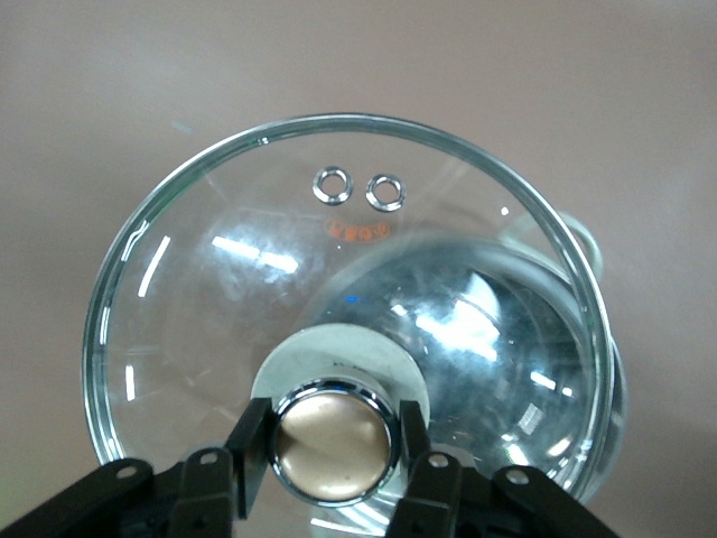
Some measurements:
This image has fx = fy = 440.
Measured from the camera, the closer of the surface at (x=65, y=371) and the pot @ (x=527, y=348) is the pot @ (x=527, y=348).
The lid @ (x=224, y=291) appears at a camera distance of 8.3 inches.
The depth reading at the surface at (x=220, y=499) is 3.6 inches.
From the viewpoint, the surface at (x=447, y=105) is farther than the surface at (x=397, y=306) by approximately 7.8 inches.
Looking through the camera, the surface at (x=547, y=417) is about 8.1 inches away.
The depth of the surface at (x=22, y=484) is 19.1 inches.
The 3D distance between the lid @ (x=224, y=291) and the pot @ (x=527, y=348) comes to 5.9 inches.
